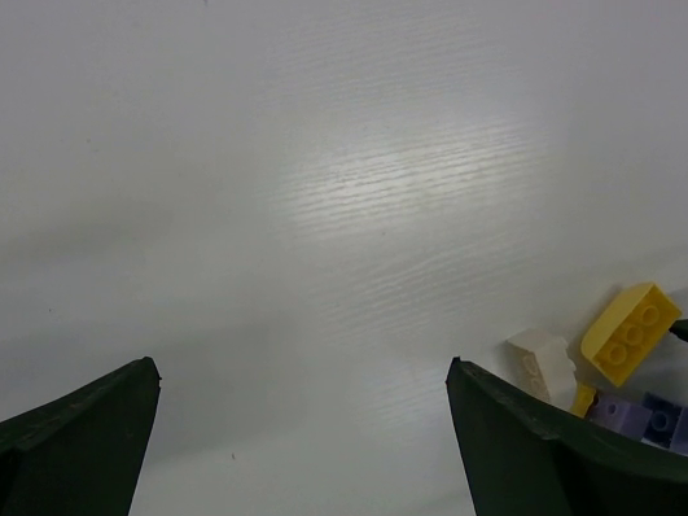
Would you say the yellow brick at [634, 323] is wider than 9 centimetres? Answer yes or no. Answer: no
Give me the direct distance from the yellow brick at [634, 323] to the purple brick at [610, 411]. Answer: 5.9 centimetres
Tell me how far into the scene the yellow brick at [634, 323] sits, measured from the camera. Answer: 32.1 centimetres
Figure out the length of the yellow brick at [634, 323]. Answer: 6.3 centimetres
